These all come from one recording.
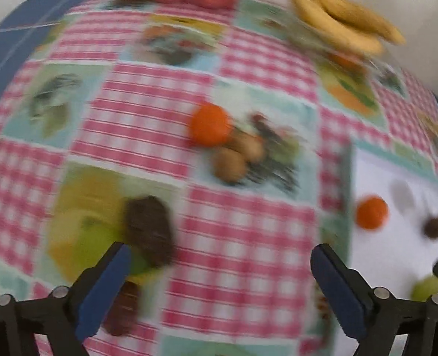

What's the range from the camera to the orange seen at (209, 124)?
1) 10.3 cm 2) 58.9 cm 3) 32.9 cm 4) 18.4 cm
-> 4
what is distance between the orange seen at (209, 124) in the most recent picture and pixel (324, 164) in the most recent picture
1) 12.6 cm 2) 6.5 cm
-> 1
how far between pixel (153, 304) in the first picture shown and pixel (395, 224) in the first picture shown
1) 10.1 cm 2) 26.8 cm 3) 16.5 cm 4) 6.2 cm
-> 2
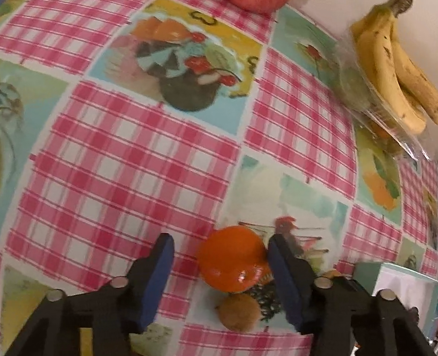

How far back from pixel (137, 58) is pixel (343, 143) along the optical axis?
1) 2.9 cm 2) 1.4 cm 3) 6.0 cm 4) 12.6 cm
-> 3
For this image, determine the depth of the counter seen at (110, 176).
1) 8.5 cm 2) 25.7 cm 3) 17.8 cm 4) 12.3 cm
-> 4
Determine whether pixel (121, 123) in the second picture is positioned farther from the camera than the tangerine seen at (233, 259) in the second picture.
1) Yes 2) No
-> 1
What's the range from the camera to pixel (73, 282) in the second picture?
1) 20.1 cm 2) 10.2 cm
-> 2
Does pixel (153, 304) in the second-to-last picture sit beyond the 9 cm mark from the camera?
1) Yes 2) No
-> 1
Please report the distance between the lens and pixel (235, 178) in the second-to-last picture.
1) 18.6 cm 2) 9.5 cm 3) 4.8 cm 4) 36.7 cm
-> 1
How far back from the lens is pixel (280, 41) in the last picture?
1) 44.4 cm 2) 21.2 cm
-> 2
